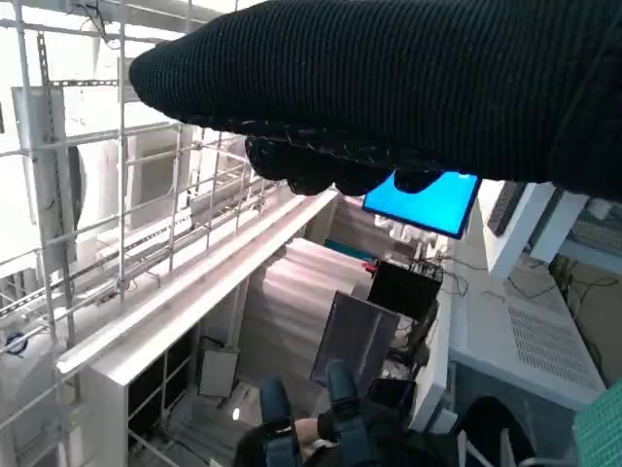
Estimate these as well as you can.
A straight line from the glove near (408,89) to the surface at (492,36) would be 1.3cm long.
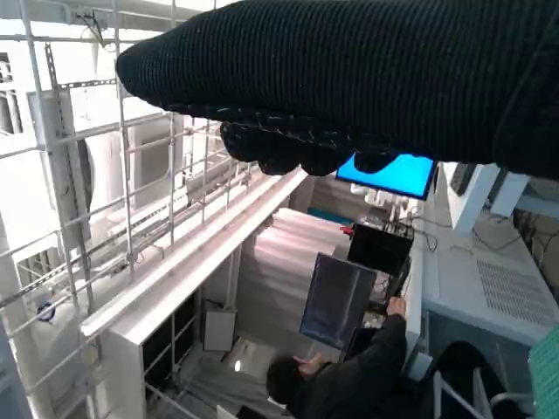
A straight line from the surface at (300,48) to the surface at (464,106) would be 2.9cm long.
